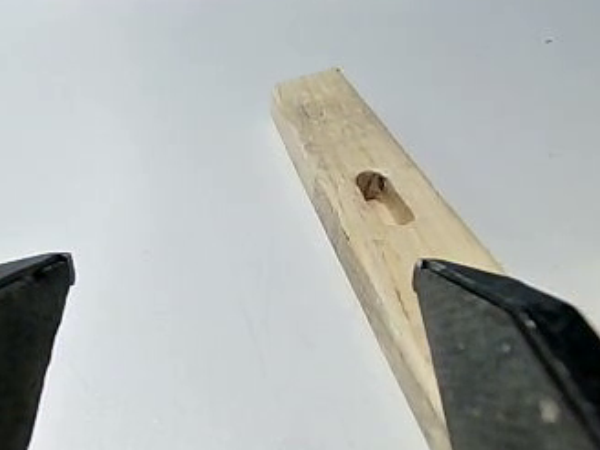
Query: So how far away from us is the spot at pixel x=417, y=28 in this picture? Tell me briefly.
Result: Around 38 cm.
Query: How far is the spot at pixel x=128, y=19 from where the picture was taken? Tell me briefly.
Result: About 39 cm from the camera.
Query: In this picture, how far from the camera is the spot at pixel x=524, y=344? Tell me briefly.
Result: Looks like 7 cm.
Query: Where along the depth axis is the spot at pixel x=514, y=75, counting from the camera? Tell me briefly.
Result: About 32 cm from the camera.
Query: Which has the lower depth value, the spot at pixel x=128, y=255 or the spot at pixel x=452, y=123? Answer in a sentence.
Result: The spot at pixel x=128, y=255 is in front.
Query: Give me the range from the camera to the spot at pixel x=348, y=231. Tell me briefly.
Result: Roughly 18 cm.
